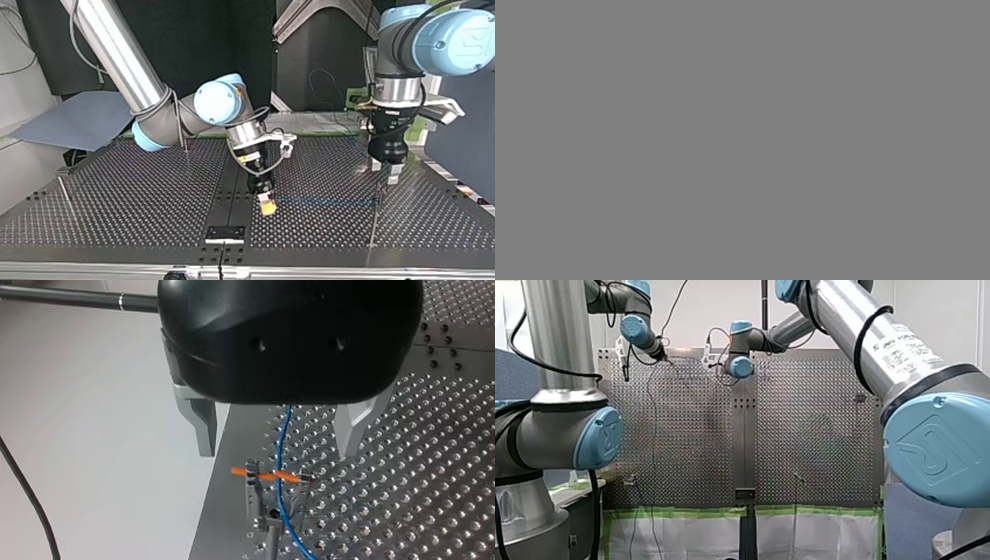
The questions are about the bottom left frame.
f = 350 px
Tell me if the spot at (x=275, y=516) is beyond 50 centimetres from the camera. Yes or no? Answer: No.
Depth to the spot at (x=445, y=542), please. Measure in centimetres. Answer: 31.7
Which is the closer of the two, the spot at (x=449, y=394) or the spot at (x=252, y=457)? Answer: spot at (x=252, y=457)
Which of the spot at (x=334, y=514) and the spot at (x=461, y=373) is the camera farther from? Answer: spot at (x=461, y=373)
Along the viewing direction, how far away is the spot at (x=469, y=305)? Measure in centimetres. Answer: 57.4
